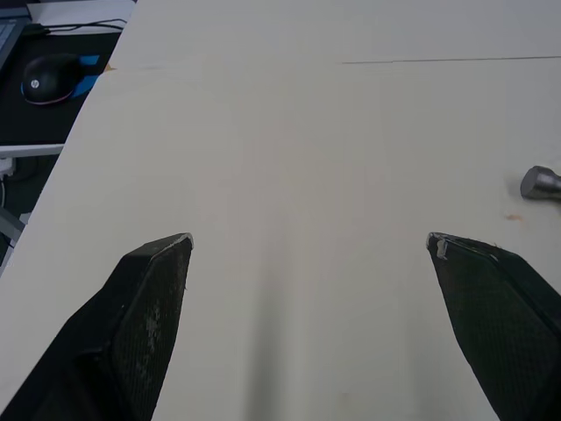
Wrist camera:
Operator: Depth to the surface at (x=502, y=385), please. Round it.
Robot: 0.07 m
Operator: The surface at (x=486, y=343) and the surface at (x=315, y=281): how much farther off is the second one? Round it.
Robot: 0.12 m
Operator: Which is farther from the spot the photo was taken from, the surface at (x=43, y=210) or the surface at (x=129, y=321)?
Robot: the surface at (x=43, y=210)
Operator: Say the depth of the surface at (x=268, y=290). Round it.
Robot: 0.20 m
